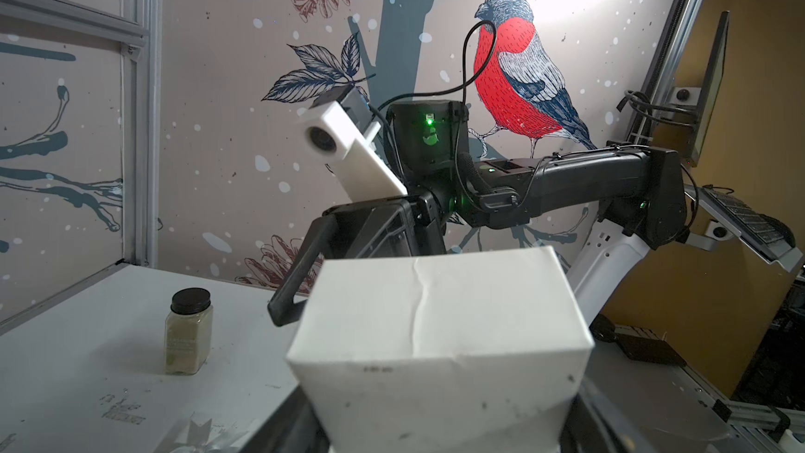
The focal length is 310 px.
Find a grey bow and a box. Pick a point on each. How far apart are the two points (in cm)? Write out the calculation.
Grey bow: at (214, 452), depth ≈ 32.5 cm
Box: at (440, 352), depth ≈ 6.8 cm
Gap in the image plane ≈ 32.1 cm
Depth gap = 32.5 - 6.8 = 25.7 cm
Total distance = √(gap in the image plane² + depth gap²) = √(32.1² + 25.7²) = 41.1 cm
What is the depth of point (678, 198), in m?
0.398
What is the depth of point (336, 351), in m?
0.069
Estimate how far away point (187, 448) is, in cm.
32.3
